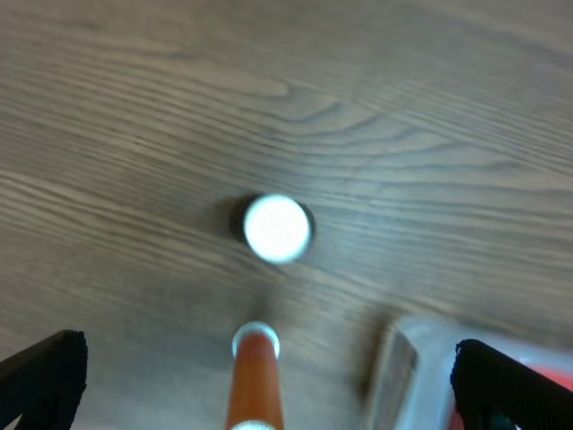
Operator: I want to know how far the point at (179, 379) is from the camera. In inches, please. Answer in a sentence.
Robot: The z-distance from the camera to the point at (179, 379) is 11.2 inches.
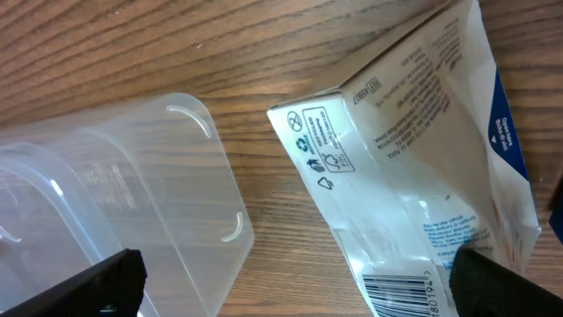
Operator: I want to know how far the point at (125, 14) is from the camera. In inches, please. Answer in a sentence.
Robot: The z-distance from the camera to the point at (125, 14) is 6.9 inches.
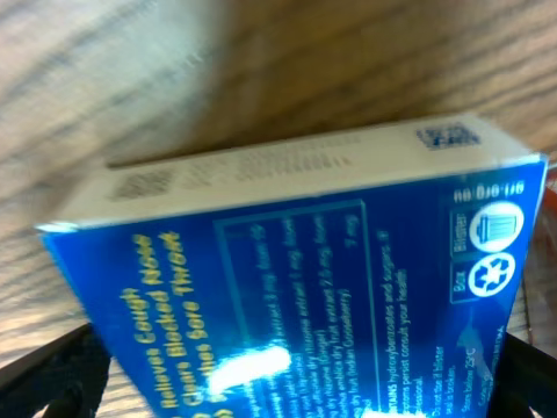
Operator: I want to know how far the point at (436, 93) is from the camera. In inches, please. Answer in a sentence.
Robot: The z-distance from the camera to the point at (436, 93) is 3.1 inches.
